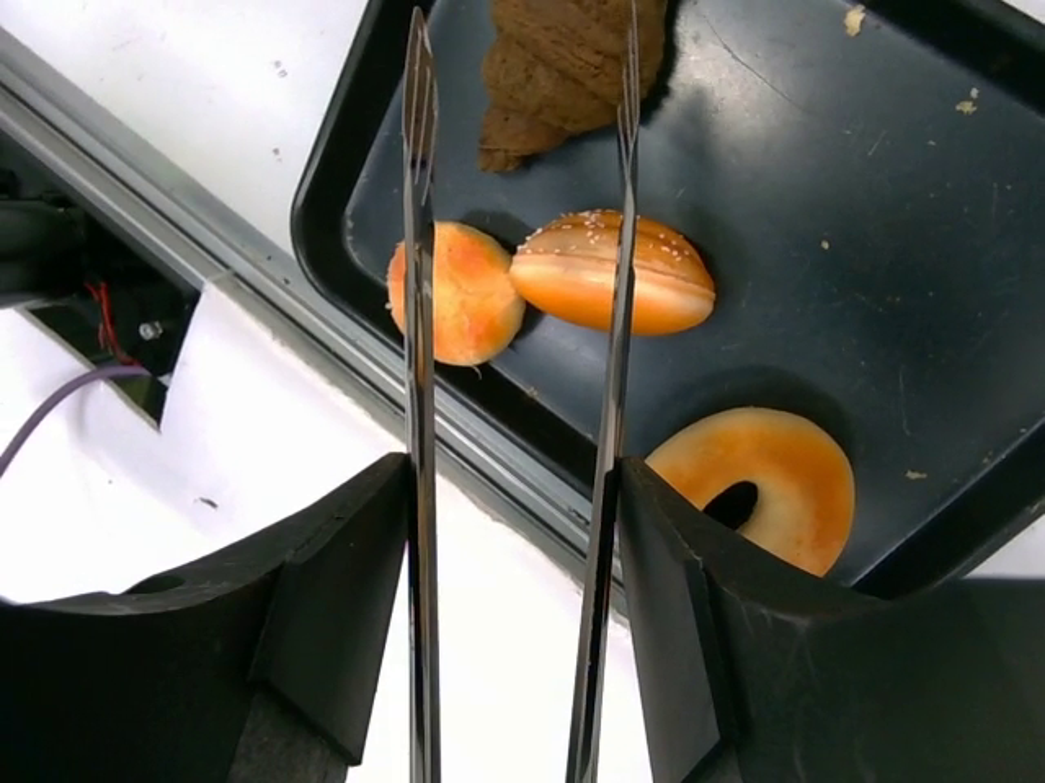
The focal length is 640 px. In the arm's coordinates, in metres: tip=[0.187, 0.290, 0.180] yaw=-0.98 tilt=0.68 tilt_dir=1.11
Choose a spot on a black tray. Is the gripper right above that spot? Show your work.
Black tray: at (866, 216)
Going straight down, the gripper lands at: (660, 334)
Gap right in the picture: about 0.079 m
Gap up in the picture: about 0.054 m
Picture right, in the arm's axes = (cos(yaw), sin(yaw)) = (cos(-0.98), sin(-0.98)) = (0.557, -0.830)
Picture up, in the arm's axes = (-sin(yaw), cos(yaw)) = (0.830, 0.557)
Move = gap right * picture right + gap up * picture up = 0.079 * (0.557, -0.830) + 0.054 * (0.830, 0.557) = (0.089, -0.035) m
Goal = tip + move = (0.187, 0.290) + (0.089, -0.035) = (0.276, 0.255) m
Length of the move = sqrt(0.089^2 + (-0.035)^2) = 0.096 m
Lined up (within 0.02 m)? 0.096 >= 0.02, so no
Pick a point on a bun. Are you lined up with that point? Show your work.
Bun: at (774, 449)
Going straight down, the gripper lands at: (660, 334)
Gap right in the picture: about 0.055 m
Gap up in the picture: about -0.035 m
Picture right, in the arm's axes = (cos(yaw), sin(yaw)) = (cos(-0.98), sin(-0.98)) = (0.557, -0.830)
Picture up, in the arm's axes = (-sin(yaw), cos(yaw)) = (0.830, 0.557)
Move = gap right * picture right + gap up * picture up = 0.055 * (0.557, -0.830) + (-0.035) * (0.830, 0.557) = (0.002, -0.065) m
Goal = tip + move = (0.187, 0.290) + (0.002, -0.065) = (0.189, 0.225) m
Length of the move = sqrt(0.002^2 + (-0.065)^2) = 0.065 m
Lined up (within 0.02 m)? 0.065 >= 0.02, so no
